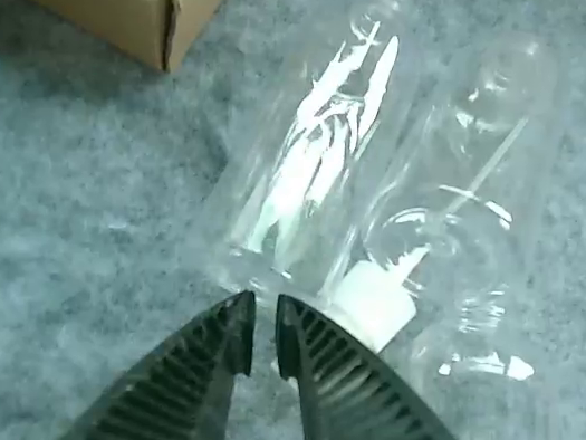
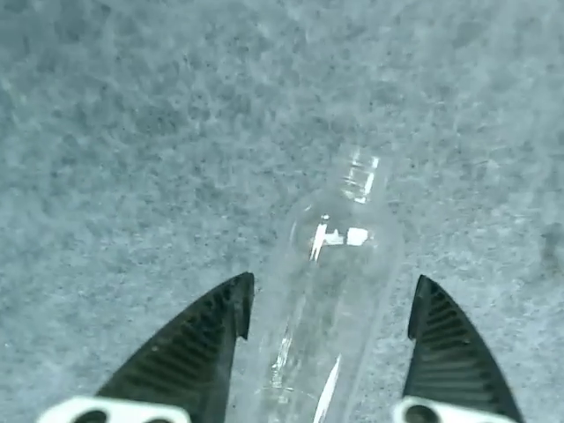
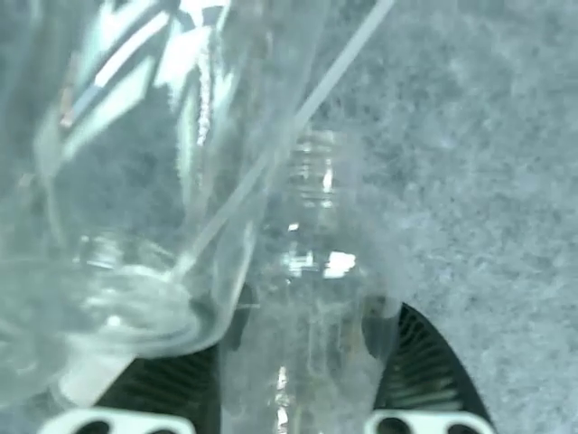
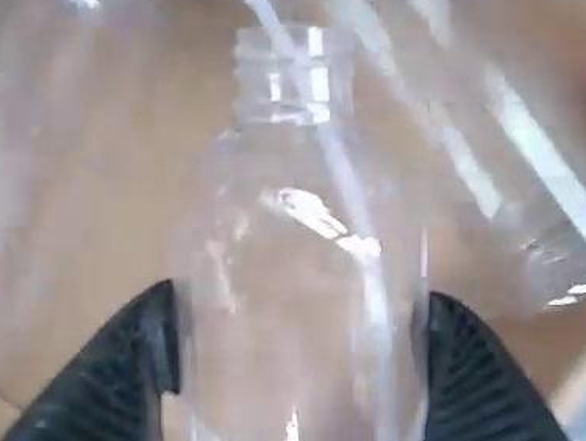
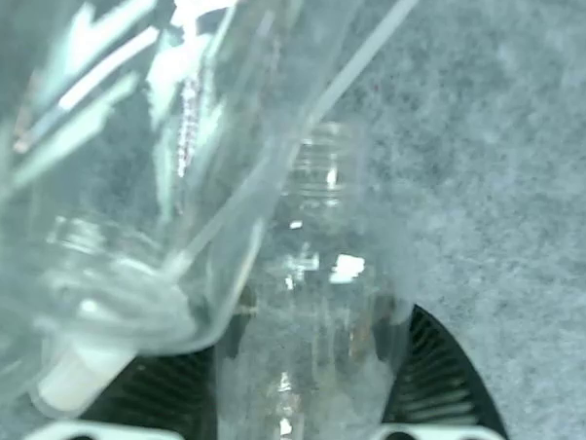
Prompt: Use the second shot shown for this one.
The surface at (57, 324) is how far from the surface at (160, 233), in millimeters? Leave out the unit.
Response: 57

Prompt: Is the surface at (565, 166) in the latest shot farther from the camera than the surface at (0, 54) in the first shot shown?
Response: no

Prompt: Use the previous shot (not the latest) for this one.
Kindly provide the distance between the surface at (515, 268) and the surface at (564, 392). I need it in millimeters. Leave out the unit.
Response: 41

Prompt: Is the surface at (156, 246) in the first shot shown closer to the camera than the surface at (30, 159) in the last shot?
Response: no

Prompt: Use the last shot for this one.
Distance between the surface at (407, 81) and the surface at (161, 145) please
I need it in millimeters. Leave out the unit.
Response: 63

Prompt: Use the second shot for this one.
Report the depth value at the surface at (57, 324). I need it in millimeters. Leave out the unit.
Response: 156

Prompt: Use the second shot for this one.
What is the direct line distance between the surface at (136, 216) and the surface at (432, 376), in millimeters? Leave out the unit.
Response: 112

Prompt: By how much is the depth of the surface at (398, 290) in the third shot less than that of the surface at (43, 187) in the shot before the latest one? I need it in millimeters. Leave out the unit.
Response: 51

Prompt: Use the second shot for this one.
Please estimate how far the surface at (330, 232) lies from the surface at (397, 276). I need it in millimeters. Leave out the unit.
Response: 33

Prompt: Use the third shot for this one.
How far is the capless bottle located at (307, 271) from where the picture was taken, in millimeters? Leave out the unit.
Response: 120

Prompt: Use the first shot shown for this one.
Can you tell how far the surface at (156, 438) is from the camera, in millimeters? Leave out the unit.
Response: 81

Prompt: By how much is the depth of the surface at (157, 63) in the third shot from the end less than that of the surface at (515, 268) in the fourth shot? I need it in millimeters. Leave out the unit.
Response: 81

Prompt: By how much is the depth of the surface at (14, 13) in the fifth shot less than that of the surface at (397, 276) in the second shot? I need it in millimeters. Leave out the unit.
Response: 58

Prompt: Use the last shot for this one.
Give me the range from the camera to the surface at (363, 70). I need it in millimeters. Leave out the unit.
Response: 102

